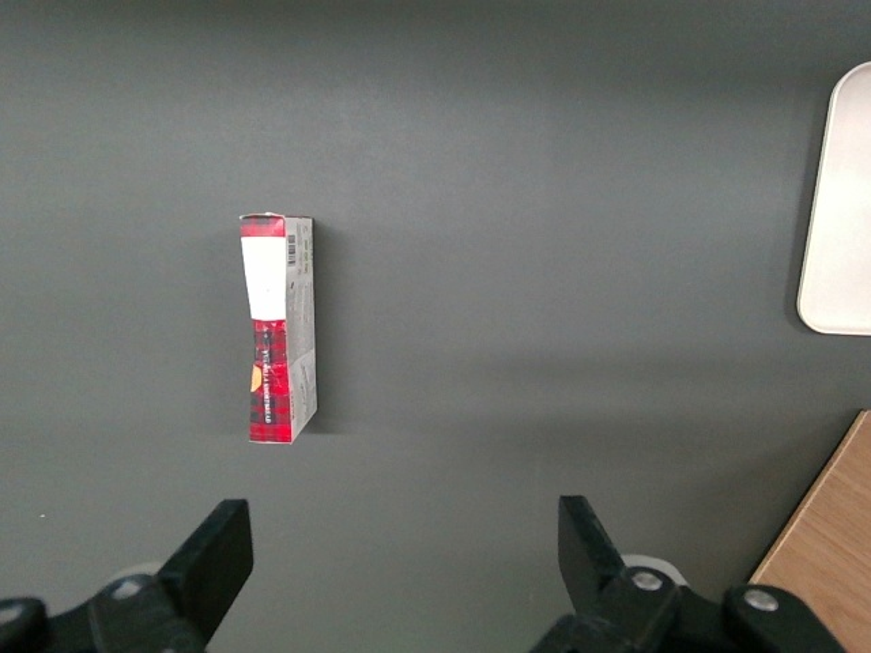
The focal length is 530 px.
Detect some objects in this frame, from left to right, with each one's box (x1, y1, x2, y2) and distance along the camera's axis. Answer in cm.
1. red and white box: [241, 214, 317, 443], 43.5 cm
2. brown wooden board: [751, 411, 871, 652], 52.1 cm
3. white tray: [798, 63, 871, 335], 53.6 cm

